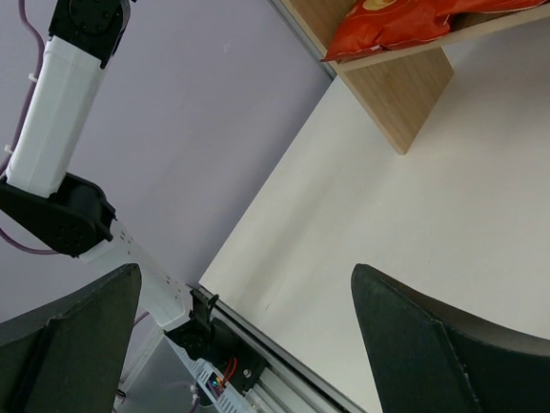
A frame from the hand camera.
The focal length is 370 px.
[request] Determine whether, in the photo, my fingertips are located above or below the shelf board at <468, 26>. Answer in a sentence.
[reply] In the photo, the fingertips are below the shelf board at <468, 26>.
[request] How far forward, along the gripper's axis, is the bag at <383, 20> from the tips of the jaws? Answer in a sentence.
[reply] To be level with the bag at <383, 20>, the gripper must still advance 0.40 m.
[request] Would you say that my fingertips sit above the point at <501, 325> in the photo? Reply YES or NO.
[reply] YES.
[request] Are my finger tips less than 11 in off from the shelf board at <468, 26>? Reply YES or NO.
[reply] NO.
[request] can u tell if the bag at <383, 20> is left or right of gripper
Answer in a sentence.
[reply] To center on the bag at <383, 20>, the arm must translate right.
